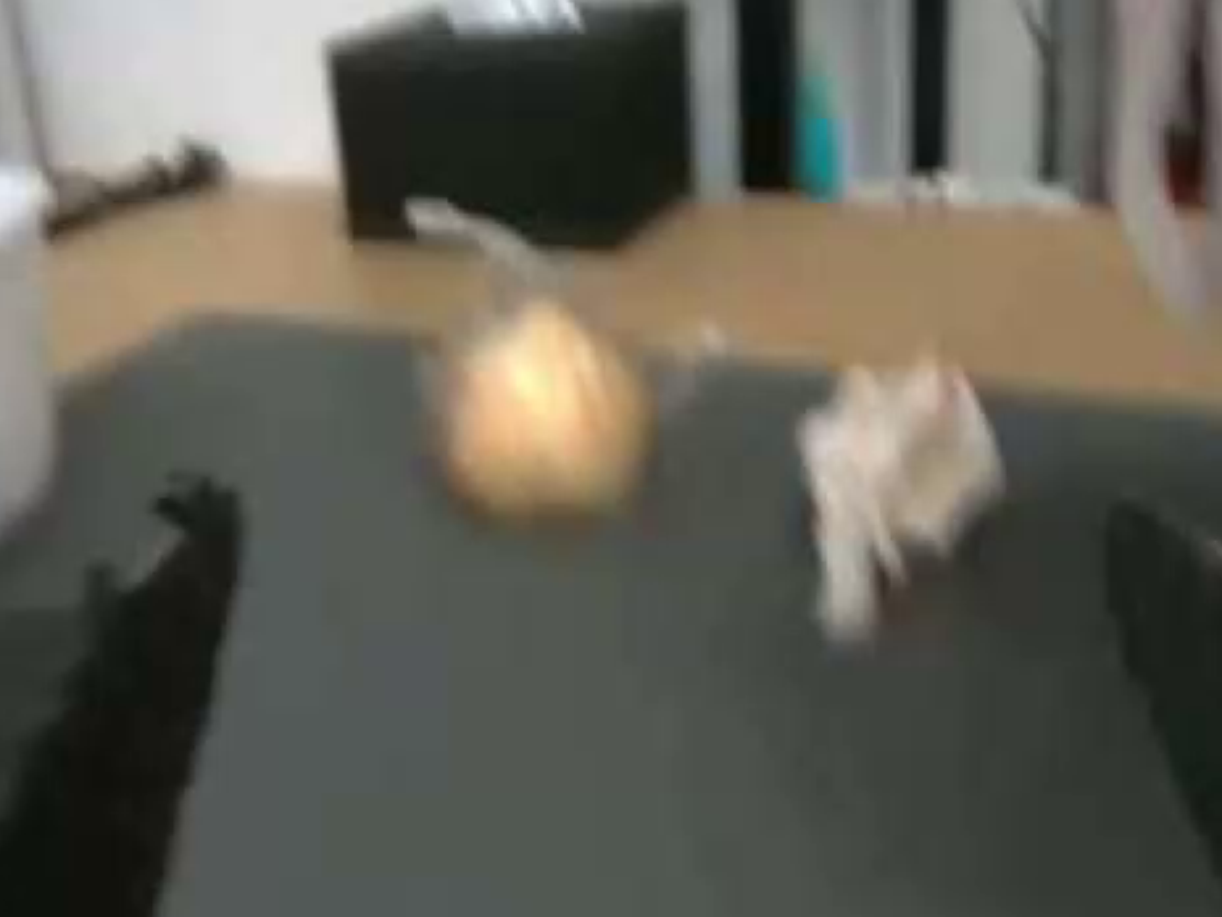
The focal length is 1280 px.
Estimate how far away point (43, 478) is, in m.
0.555
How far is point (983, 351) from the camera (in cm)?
58.4
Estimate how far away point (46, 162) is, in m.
1.147
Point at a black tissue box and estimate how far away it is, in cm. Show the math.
Location: (551, 130)
Opposite edges: (338, 137), (687, 122)
Apparent size = √((687 - 338)² + (137 - 122)²) = 349 px
Real size ≈ 22.4 cm
Distance from the camera = focal length · real size / apparent size = 1280 · 22.4 / 349 = 82.2 cm
